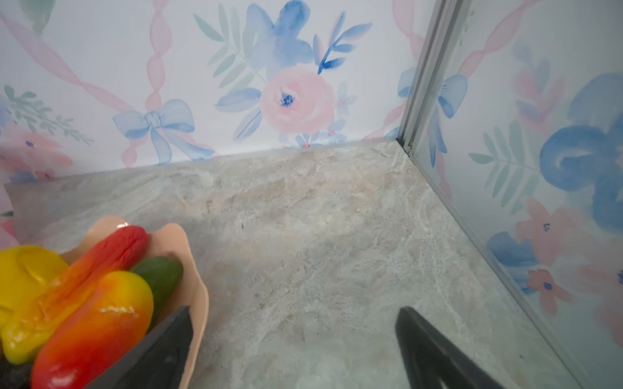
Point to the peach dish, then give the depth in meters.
(198,292), 0.199 m
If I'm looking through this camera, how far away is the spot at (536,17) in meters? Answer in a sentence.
From the lens, the spot at (536,17) is about 0.241 m away.
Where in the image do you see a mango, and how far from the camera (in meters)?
(94,323), 0.141 m
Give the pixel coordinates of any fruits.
(51,295)
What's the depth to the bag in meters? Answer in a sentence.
The camera can't see the bag from here.
